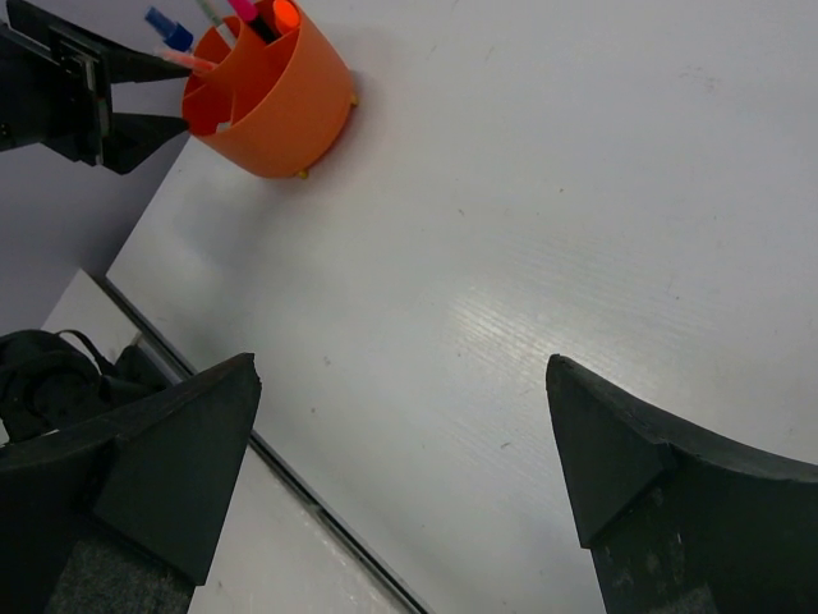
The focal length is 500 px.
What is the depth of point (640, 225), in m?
0.32
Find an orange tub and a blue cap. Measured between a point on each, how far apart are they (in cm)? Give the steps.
Orange tub: at (271, 108), depth ~ 40.4 cm
Blue cap: at (174, 35), depth ~ 43.7 cm
Difference in the image plane ~ 12.4 cm
Depth difference = 43.7 - 40.4 = 3.3 cm
Total distance = sqrt(difference in the image plane**2 + depth difference**2) = sqrt(12.4**2 + 3.3**2) = 12.8 cm
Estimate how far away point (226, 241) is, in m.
0.52
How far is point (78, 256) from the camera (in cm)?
64.5
